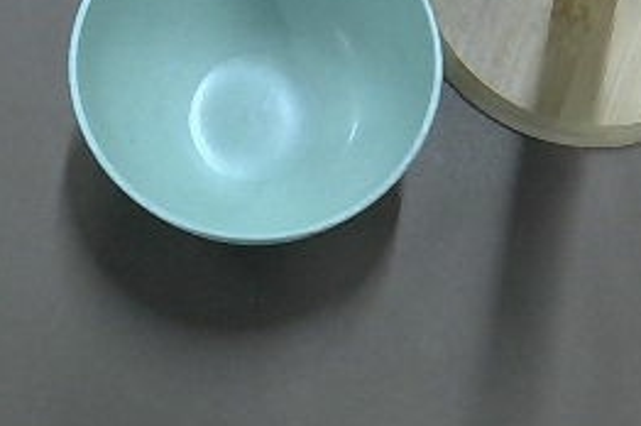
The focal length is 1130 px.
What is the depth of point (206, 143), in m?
0.449
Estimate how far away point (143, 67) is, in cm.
43.6
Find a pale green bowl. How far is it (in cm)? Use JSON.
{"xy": [255, 55], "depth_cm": 45.5}
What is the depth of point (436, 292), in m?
0.447
